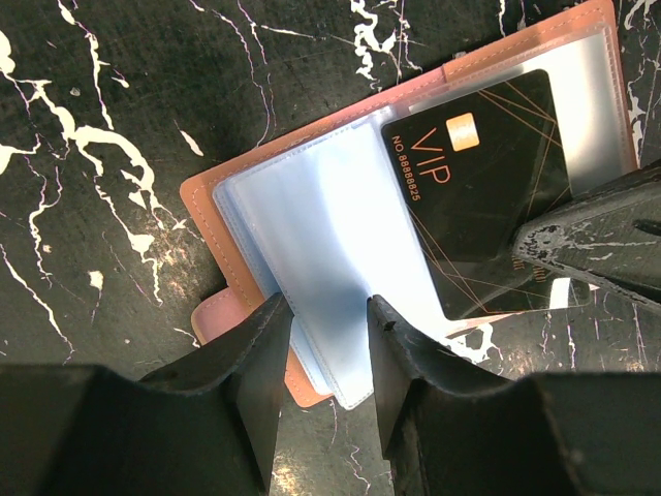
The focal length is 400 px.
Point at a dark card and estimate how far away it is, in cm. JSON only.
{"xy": [478, 159], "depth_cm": 14.0}
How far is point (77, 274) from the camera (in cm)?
14.1
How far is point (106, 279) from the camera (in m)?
0.14
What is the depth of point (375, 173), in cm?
14.6
